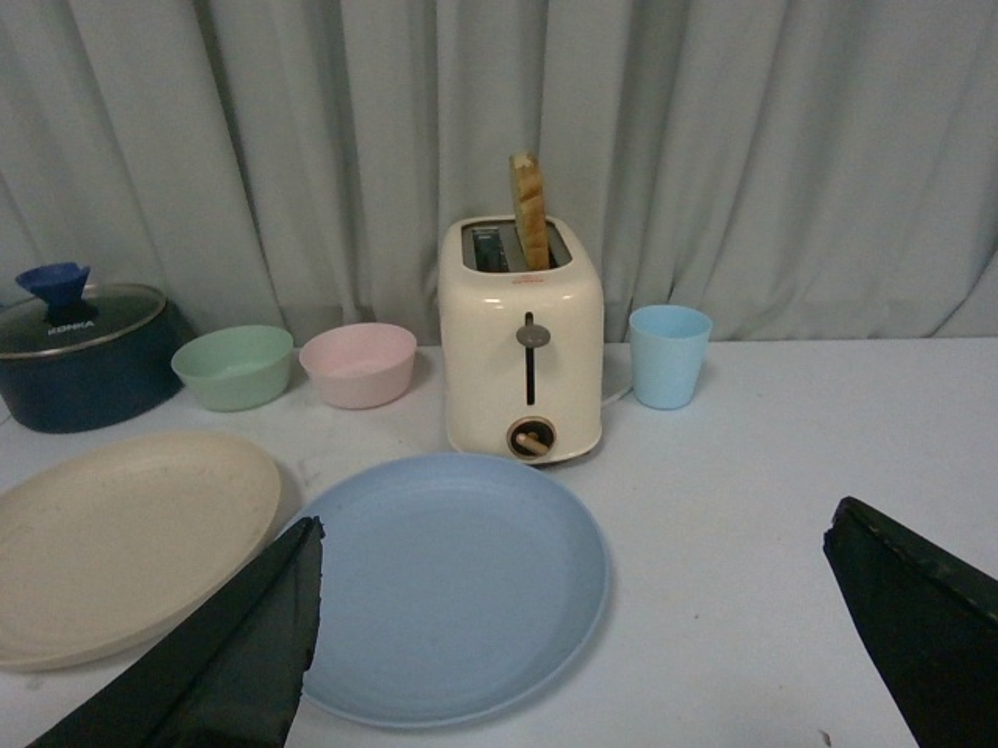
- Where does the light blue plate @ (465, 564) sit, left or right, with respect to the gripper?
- Left
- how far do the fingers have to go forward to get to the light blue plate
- Approximately 23.4 centimetres
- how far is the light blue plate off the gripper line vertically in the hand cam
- 25.7 centimetres down
